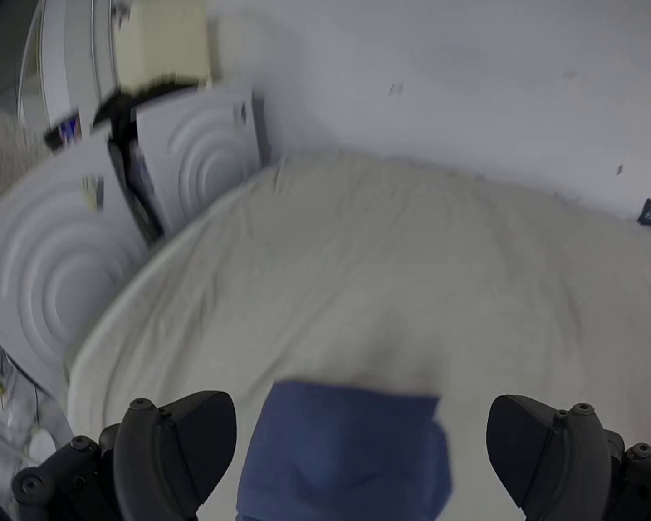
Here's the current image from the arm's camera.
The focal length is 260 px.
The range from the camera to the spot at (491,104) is 690mm.
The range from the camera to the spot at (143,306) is 442mm.
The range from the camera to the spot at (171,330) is 391mm.
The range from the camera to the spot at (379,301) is 397mm.
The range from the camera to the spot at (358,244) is 512mm.
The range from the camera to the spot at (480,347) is 307mm.
